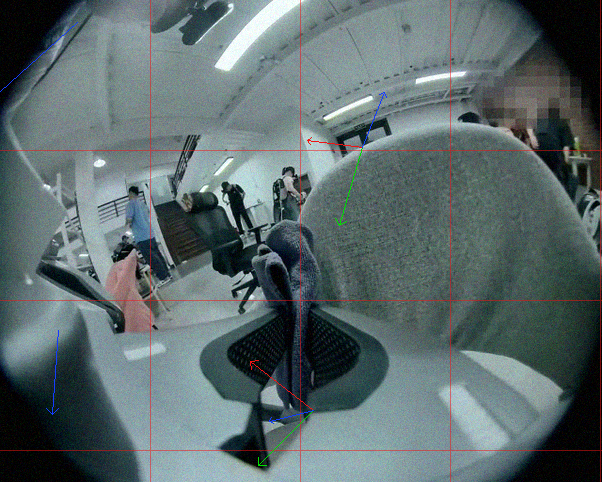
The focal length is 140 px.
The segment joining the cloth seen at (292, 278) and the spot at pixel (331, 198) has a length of 9.7 cm.
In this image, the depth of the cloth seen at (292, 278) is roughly 9.7 cm.
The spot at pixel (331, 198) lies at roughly 14.9 cm from the camera.
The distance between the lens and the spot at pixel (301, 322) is 9.0 cm.
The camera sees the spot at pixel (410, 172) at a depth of 11.2 cm.
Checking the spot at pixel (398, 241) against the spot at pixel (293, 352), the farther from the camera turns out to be the spot at pixel (398, 241).
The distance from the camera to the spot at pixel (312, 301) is 9.5 cm.
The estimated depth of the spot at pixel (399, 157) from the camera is 11.6 cm.
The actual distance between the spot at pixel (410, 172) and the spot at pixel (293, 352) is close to 18.6 cm.
